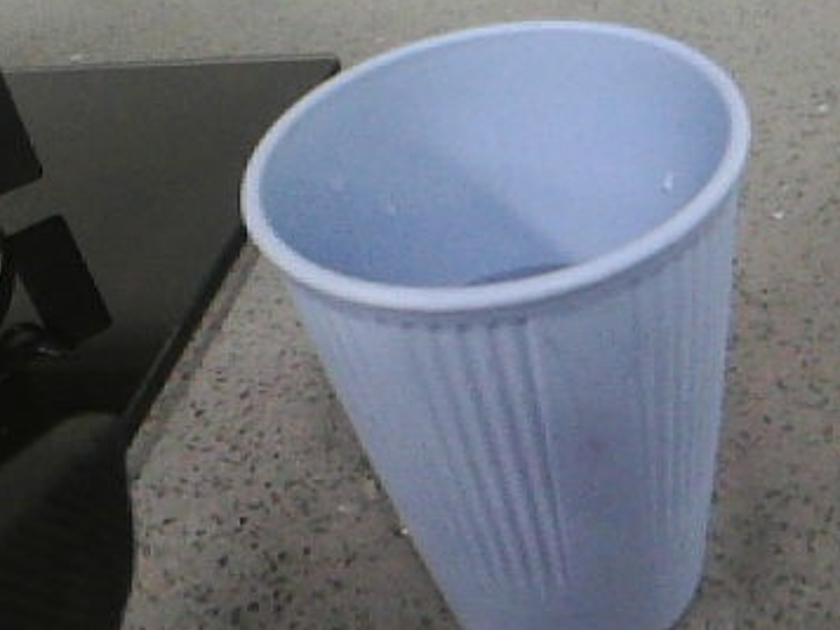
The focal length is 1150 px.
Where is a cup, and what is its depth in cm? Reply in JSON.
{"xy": [507, 342], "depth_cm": 16.0}
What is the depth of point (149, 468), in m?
0.285
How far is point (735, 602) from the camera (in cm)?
23.3
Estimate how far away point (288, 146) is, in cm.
20.1
